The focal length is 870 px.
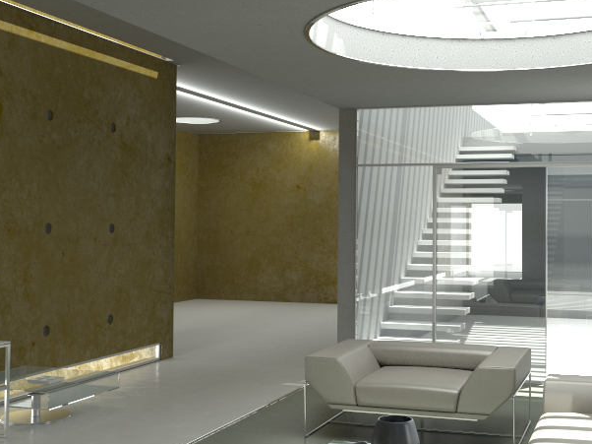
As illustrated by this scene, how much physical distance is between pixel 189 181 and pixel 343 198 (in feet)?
28.4

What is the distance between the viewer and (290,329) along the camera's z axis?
41.2 ft

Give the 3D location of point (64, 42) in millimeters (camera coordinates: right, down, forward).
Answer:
(-2098, -1628, 8025)

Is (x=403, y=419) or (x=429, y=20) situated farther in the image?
(x=429, y=20)

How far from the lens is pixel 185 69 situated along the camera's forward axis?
10.3 meters

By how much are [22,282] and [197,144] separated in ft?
33.5

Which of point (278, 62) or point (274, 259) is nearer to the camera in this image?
point (278, 62)

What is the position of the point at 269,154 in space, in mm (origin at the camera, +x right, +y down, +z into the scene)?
(-503, -1325, 17035)

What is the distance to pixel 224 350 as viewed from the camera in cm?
1043

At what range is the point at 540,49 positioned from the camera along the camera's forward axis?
21.2 ft

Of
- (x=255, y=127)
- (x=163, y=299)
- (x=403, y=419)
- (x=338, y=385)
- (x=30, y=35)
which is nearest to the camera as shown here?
(x=403, y=419)

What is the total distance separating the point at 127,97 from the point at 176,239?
7964mm

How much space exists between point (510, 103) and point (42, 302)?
4.72 metres

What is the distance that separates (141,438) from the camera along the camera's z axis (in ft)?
20.4

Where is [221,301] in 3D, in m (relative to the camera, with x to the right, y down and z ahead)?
(-1.42, 1.53, 16.98)

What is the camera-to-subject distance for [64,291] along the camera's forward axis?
8084mm

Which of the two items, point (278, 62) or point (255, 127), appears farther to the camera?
point (255, 127)

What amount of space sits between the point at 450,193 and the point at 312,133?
8387 mm

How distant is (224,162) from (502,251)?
384 inches

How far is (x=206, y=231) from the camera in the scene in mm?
17518

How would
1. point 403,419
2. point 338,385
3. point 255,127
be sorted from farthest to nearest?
point 255,127, point 338,385, point 403,419

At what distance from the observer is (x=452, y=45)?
6.60 meters

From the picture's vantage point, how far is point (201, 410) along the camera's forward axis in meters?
7.14
